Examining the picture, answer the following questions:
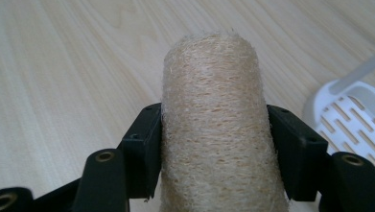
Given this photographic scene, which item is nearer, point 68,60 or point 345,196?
point 345,196

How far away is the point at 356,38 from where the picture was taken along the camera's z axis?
0.195 m

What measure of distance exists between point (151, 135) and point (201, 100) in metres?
0.021

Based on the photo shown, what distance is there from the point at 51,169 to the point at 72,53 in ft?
0.316

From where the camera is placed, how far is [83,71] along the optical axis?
17.4 cm

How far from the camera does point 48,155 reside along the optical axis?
14.7 cm

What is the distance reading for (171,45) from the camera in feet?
0.609

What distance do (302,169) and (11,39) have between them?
239 millimetres

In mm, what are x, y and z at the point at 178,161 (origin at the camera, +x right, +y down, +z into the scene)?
(-3, 17, 65)

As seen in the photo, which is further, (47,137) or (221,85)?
(47,137)

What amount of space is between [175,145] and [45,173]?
12.3 cm

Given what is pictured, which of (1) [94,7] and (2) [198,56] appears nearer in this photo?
(2) [198,56]

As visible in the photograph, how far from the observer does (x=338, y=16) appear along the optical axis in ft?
0.673

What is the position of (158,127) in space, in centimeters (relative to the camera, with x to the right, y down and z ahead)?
(-1.1, 0.8, 7.8)

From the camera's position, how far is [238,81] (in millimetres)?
66

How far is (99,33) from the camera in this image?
0.621ft

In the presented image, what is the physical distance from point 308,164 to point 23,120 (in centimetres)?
18.5

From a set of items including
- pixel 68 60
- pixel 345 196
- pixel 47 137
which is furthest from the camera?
pixel 68 60

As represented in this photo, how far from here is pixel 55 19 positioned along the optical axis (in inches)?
7.68

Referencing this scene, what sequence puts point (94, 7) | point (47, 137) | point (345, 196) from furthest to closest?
point (94, 7) > point (47, 137) > point (345, 196)

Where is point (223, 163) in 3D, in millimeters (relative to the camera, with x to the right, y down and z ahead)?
(10, 16, 59)

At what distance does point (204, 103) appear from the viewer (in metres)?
0.064

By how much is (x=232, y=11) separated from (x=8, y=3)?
0.215 meters
